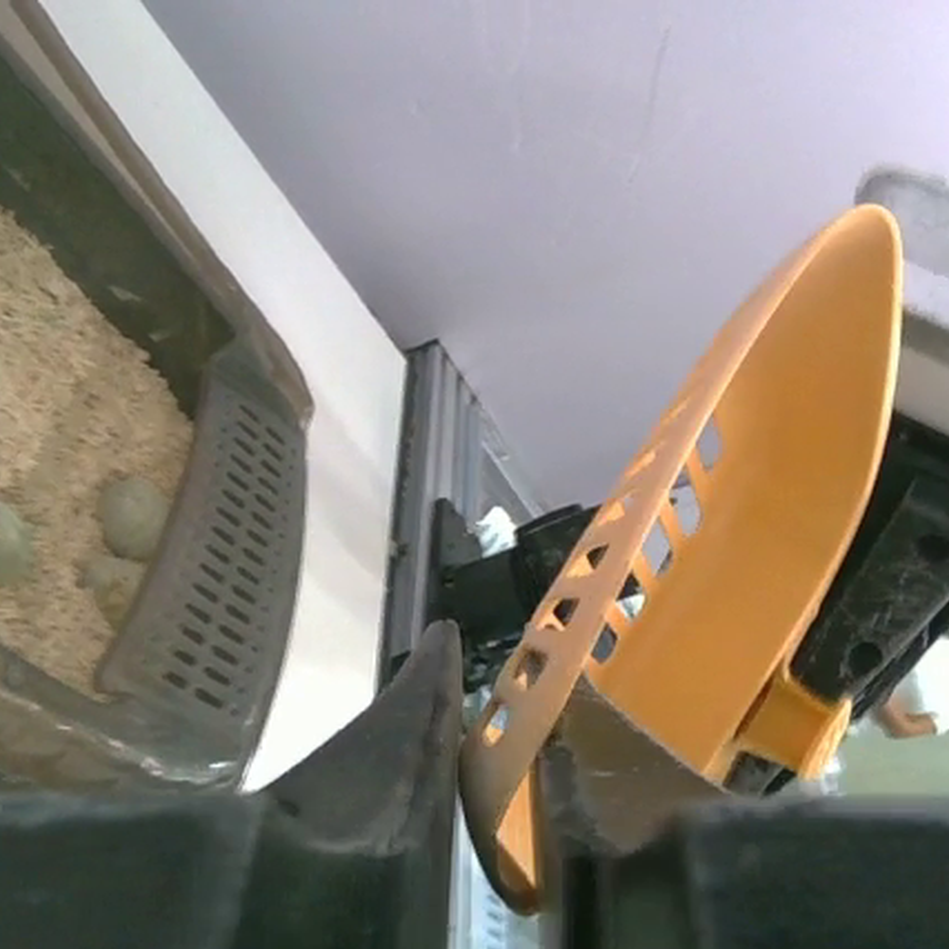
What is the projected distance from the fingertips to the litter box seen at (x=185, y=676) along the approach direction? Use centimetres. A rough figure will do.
7 cm.

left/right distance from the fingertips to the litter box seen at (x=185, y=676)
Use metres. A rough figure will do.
About 0.11 m to the left.

